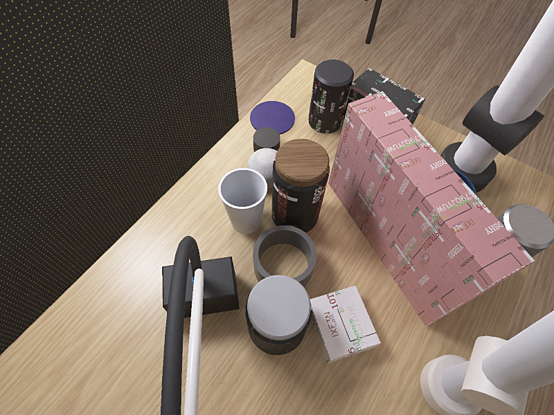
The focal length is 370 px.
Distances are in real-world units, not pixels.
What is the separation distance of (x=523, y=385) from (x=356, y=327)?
0.683 ft

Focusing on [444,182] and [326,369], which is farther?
[326,369]

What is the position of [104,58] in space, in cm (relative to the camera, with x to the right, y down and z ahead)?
(-30.0, -26.0, 64.9)

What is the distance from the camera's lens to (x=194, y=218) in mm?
612

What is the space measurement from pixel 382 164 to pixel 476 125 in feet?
0.637

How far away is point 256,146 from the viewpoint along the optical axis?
0.659 meters

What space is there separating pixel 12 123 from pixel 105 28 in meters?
0.214

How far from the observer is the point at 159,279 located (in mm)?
558

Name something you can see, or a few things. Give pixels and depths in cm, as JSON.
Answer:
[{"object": "coaster", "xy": [273, 116], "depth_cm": 72.6}, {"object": "cap", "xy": [266, 139], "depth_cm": 66.0}, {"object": "box", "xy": [343, 324], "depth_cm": 50.2}, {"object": "can", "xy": [329, 95], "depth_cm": 62.6}]

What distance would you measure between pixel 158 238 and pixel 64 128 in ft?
0.890

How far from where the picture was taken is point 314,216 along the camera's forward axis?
0.561m

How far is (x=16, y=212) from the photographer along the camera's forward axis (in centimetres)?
66.0

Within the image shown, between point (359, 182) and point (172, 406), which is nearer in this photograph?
point (172, 406)

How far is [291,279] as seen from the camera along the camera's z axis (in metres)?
0.455

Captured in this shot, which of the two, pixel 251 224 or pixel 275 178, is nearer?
pixel 275 178

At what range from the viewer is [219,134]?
43.89 inches

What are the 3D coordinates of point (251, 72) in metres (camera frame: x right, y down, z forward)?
(-0.122, -0.635, 1.746)

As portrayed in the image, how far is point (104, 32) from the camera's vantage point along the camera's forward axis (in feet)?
2.040
